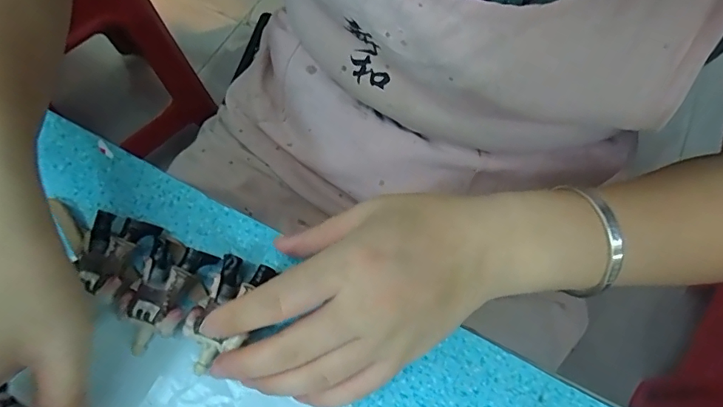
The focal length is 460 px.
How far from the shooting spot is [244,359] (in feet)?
0.700

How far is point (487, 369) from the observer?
24.2 cm

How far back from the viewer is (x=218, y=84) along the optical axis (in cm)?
122.4

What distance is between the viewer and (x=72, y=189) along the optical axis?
0.281 metres

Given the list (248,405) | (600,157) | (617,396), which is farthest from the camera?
(617,396)

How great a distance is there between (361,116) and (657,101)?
207mm

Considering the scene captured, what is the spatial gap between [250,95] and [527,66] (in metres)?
0.295

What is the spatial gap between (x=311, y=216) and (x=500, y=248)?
242 millimetres

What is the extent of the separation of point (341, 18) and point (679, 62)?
17.5 centimetres

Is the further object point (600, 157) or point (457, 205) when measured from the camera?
point (600, 157)

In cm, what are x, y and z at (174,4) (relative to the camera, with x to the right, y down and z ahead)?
(-49.4, -52.3, 121.3)

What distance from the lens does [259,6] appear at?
52.89 inches

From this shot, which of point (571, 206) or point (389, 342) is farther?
point (571, 206)

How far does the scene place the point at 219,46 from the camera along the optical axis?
127.6cm

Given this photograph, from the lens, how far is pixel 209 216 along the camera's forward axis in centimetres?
27.8

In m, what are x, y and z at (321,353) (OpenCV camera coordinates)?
(-0.018, 0.067, 0.206)

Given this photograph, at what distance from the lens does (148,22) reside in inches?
36.99

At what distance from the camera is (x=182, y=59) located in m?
1.040

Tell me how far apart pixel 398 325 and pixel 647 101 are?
16.7cm

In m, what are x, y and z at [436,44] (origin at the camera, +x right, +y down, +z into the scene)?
(0.039, -0.083, 0.241)

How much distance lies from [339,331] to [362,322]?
0.036 feet

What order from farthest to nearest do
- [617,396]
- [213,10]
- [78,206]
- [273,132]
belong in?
[213,10] > [617,396] > [273,132] > [78,206]

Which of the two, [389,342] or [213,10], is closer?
[389,342]
